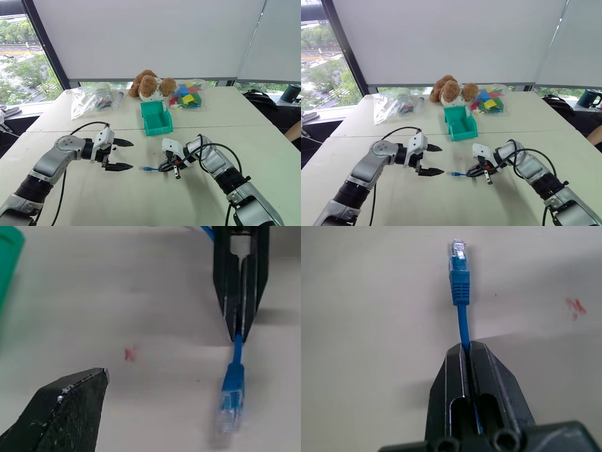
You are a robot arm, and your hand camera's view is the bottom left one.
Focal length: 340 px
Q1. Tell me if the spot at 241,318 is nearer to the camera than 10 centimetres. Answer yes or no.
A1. No.

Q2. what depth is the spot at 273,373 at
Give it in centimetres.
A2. ~18.7 centimetres.

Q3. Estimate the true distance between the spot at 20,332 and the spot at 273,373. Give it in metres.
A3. ~0.168 metres.

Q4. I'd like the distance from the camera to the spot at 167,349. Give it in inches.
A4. ~8.3 inches.

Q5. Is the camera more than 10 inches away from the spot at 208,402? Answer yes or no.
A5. No.

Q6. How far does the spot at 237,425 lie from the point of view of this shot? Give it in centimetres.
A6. ~17.2 centimetres.

